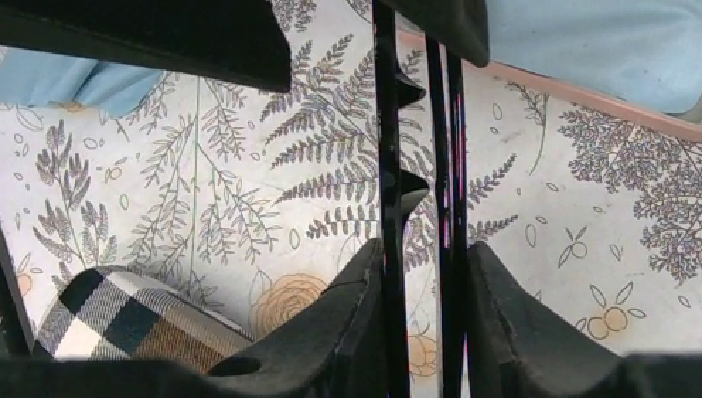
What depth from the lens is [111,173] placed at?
319 millimetres

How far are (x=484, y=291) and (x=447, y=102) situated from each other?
44mm

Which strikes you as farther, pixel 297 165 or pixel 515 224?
pixel 297 165

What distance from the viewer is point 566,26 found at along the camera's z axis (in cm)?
26.3

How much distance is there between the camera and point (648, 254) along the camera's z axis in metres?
0.241

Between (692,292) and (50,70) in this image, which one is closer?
(692,292)

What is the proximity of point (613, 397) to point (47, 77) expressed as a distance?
0.356 metres

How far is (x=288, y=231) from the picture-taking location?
0.938 feet

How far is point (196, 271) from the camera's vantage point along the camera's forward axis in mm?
293

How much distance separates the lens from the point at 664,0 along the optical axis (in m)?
0.247

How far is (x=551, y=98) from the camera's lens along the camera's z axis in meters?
0.270

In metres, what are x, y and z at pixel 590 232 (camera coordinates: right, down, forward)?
(0.102, 0.015, 0.250)

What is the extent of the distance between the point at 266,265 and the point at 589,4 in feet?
0.614

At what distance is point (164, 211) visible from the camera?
305mm

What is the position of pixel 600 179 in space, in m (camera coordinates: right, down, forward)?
(0.109, -0.009, 0.254)

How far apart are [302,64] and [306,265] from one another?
0.101 meters

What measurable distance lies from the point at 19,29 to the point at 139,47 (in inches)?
0.72

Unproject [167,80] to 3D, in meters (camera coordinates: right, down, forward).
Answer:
(-0.093, -0.061, 0.327)

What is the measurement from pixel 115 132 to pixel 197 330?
130 millimetres

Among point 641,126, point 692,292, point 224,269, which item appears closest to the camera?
point 692,292

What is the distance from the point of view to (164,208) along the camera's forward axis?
306 mm

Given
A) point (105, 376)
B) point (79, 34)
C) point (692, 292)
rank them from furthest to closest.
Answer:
point (692, 292) > point (79, 34) > point (105, 376)

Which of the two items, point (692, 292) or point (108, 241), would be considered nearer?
point (692, 292)
